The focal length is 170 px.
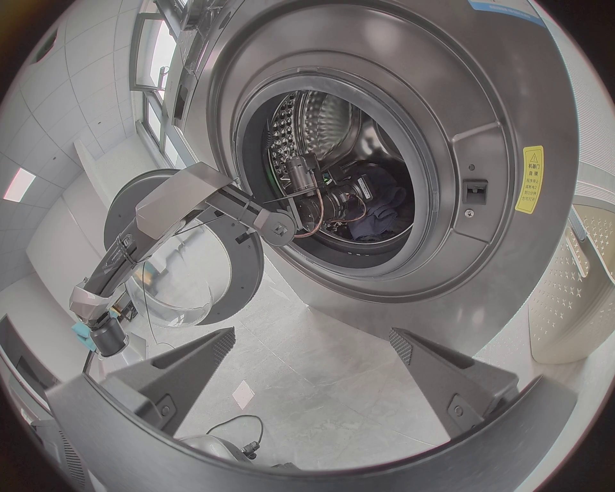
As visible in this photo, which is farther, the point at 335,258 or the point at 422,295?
the point at 335,258

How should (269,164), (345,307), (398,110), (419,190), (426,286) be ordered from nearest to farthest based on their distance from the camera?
(398,110) → (419,190) → (426,286) → (269,164) → (345,307)

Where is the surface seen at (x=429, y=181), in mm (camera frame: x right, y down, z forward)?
(107, -57, 121)

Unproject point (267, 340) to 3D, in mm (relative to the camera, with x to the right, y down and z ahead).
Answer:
(-169, 395, 620)

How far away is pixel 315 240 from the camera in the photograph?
0.385 m

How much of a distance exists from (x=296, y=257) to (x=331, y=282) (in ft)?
0.354

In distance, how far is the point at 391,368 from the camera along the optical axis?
36.6 cm

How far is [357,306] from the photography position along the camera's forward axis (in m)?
0.385

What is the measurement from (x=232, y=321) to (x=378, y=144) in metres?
0.983

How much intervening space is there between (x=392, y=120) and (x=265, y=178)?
0.858 feet

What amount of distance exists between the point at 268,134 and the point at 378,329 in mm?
525

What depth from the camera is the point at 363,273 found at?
0.933ft

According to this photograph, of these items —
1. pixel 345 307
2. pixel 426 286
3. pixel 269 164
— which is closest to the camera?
pixel 426 286

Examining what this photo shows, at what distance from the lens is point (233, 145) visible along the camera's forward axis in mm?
247

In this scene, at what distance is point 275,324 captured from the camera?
0.670 m

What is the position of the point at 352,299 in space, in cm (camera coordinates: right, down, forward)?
(10.4, 12.9, 37.7)

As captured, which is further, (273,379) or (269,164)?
(273,379)

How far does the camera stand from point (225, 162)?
299 millimetres

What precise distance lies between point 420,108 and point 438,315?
0.945 ft

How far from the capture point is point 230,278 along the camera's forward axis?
1.287 feet

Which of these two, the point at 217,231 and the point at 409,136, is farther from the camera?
the point at 217,231

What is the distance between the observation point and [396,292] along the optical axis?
256 millimetres

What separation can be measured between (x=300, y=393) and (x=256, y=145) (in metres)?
0.654
